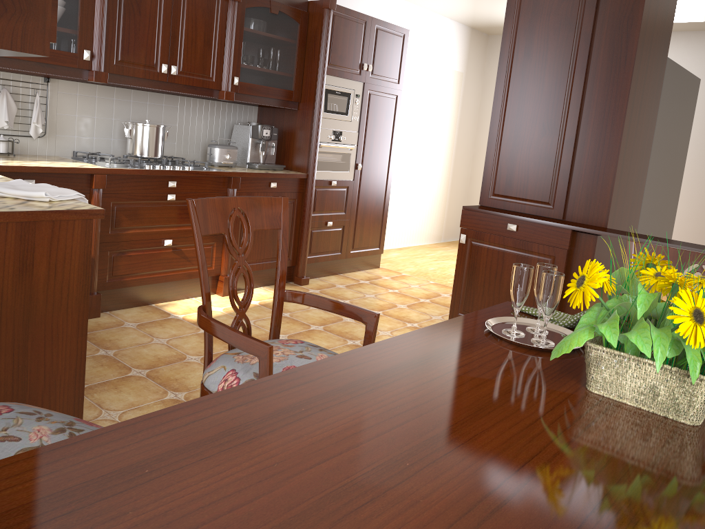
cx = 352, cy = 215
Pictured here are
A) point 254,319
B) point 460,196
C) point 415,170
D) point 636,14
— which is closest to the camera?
point 636,14

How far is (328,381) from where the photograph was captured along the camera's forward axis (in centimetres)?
93

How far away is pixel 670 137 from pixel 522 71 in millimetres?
1150

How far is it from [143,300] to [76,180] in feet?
2.73

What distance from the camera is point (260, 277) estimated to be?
4.25 meters

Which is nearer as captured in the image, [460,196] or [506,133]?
[506,133]

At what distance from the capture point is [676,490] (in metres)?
0.73

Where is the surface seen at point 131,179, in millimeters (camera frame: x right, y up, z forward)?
(-1219, 200, 3352)

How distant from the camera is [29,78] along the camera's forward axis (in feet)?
11.2

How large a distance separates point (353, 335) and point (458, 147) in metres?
4.07

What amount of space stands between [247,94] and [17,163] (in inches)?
60.3

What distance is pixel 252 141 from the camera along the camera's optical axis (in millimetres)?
4240

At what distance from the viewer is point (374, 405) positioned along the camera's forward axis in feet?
2.85

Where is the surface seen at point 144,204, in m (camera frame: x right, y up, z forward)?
(-1.18, 0.06, 3.45)

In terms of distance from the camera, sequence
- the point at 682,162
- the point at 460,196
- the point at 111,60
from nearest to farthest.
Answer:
the point at 111,60
the point at 682,162
the point at 460,196

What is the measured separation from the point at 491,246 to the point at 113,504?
2924mm

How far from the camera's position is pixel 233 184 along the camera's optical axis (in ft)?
12.6

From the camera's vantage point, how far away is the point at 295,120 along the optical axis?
4435 millimetres

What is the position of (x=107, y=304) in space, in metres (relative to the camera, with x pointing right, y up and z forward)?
(-1.37, -0.50, 3.39)

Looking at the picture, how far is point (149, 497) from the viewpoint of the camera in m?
0.61

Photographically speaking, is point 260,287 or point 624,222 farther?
point 260,287

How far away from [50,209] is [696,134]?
229 inches
